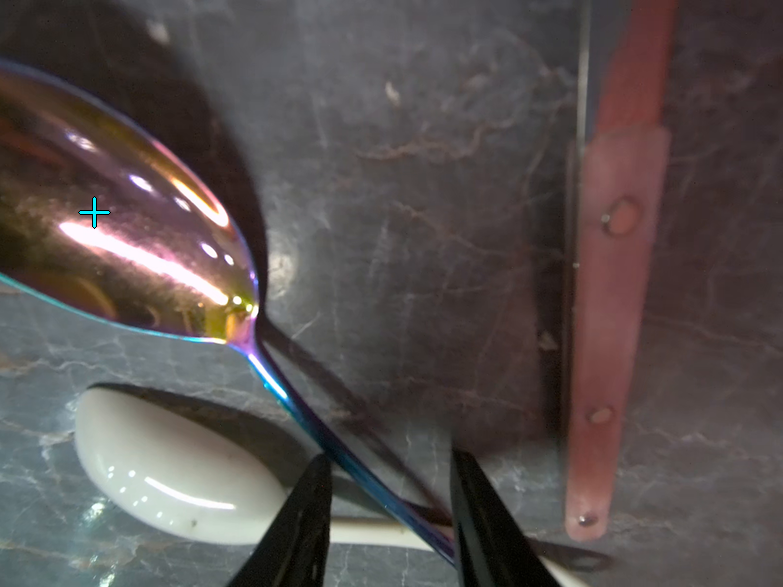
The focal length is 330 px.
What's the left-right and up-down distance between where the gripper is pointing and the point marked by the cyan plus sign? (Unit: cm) left: 5.5, up: 7.3
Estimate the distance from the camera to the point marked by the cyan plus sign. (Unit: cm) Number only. 6.0
